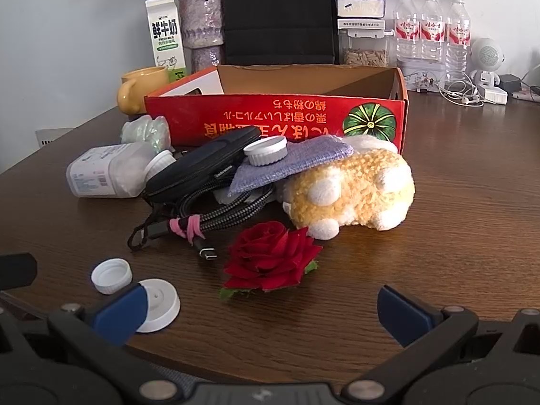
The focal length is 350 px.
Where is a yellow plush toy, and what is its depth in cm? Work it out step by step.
Position in the image: (353, 190)
Endpoints: (278, 195), (411, 174)
Size in pixels = sqrt((411 - 278)**2 + (195 - 174)**2) = 135 px
Real size ~ 10.2 cm
Distance from the camera = focal length * real size / size in pixels = 350 * 10.2 / 135 = 26.4 cm
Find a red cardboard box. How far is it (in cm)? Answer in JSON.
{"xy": [277, 112], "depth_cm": 38.5}
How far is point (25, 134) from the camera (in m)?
1.283
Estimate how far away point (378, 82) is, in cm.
53.4
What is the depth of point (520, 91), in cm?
64.5
